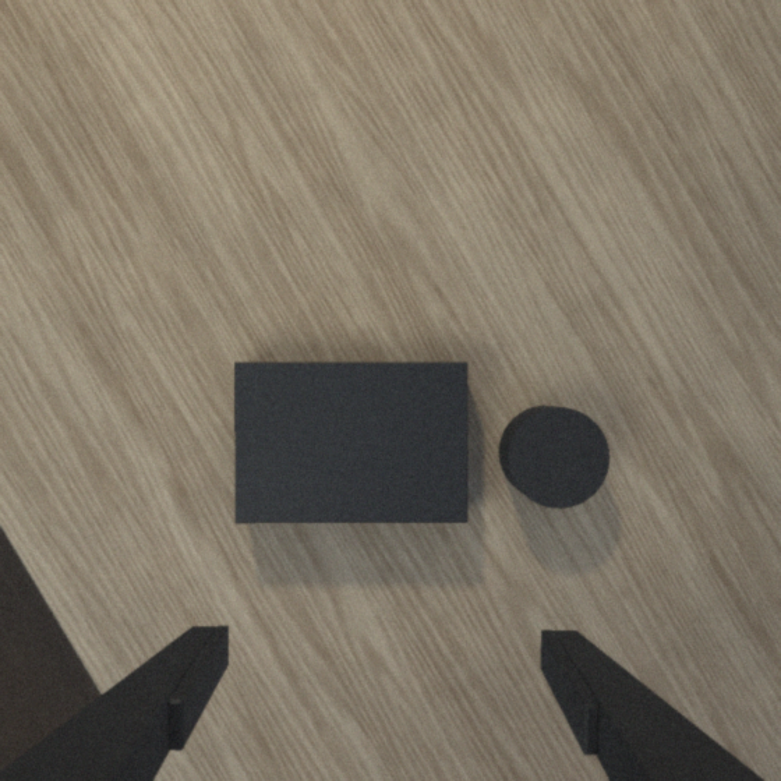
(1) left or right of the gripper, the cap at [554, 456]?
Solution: right
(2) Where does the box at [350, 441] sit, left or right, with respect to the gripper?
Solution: left
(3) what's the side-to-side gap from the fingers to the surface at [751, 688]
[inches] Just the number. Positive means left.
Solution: -6.6
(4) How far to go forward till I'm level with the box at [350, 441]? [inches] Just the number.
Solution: 4.6
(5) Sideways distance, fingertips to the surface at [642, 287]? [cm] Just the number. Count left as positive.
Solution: -11.6
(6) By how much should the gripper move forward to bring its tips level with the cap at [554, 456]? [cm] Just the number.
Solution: 11.5
